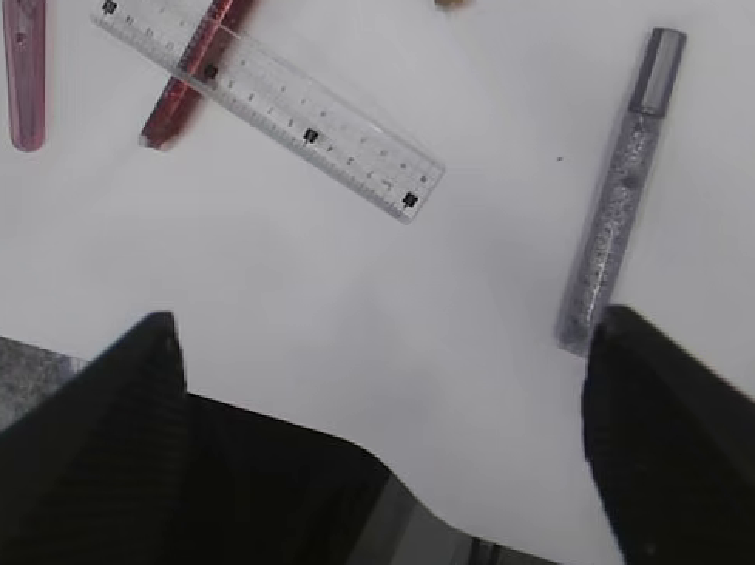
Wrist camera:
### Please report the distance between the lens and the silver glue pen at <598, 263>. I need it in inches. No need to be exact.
11 inches.

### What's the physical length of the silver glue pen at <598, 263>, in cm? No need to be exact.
13 centimetres.

